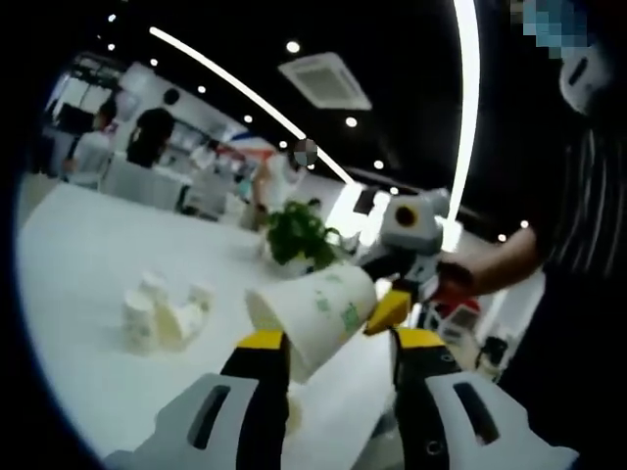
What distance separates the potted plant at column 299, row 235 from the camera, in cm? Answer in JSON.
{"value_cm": 77.2}
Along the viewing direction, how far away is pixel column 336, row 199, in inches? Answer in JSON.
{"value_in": 235.5}
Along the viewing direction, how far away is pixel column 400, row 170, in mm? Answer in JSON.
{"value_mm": 4319}
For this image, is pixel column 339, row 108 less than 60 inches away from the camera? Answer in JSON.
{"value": false}
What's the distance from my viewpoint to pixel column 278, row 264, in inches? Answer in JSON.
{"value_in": 34.6}
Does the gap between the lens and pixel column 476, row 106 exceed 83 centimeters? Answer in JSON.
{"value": true}
